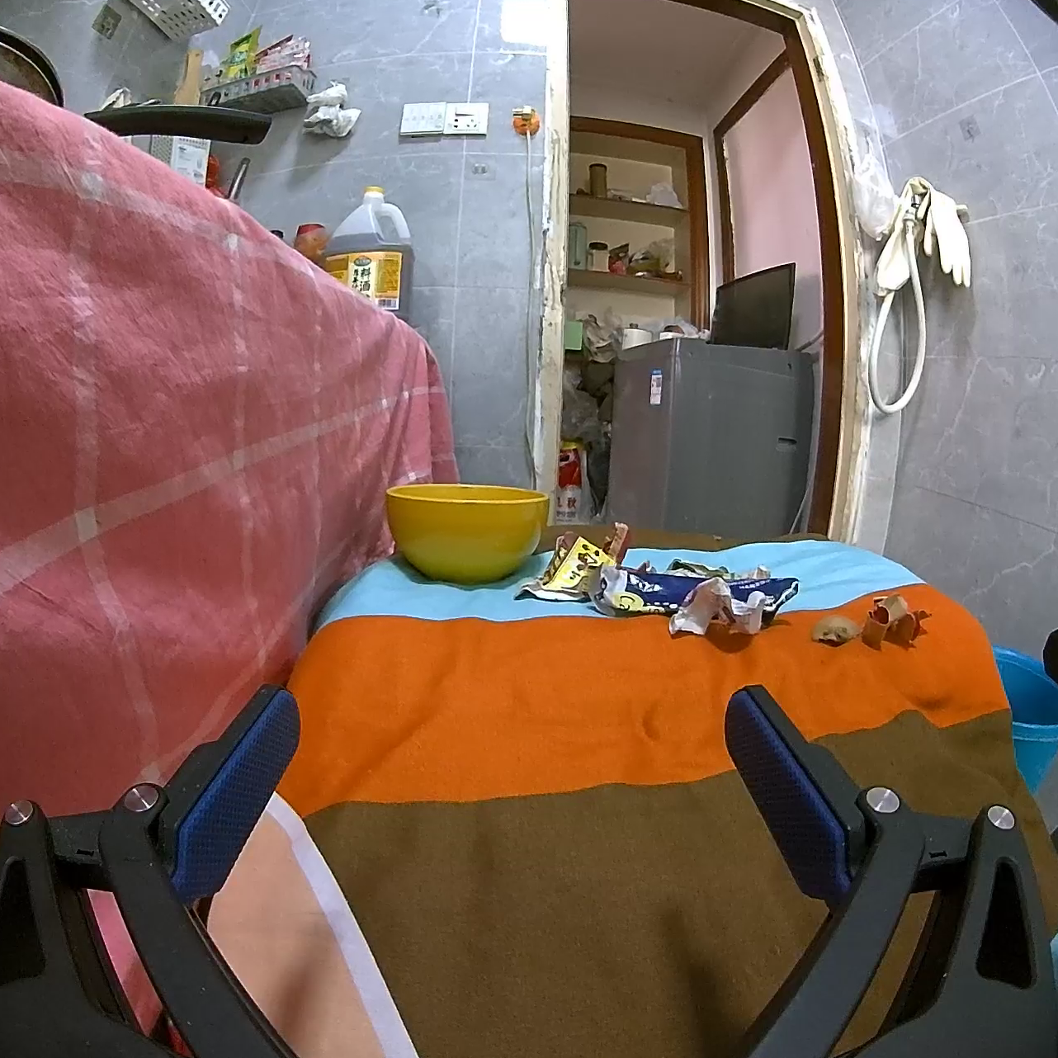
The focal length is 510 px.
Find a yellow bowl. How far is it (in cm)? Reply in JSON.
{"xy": [465, 533], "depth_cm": 36.9}
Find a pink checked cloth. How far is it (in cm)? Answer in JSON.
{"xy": [125, 436], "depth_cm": 12.5}
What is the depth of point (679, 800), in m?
0.17
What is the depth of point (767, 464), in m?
1.30
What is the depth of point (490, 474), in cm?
92.8
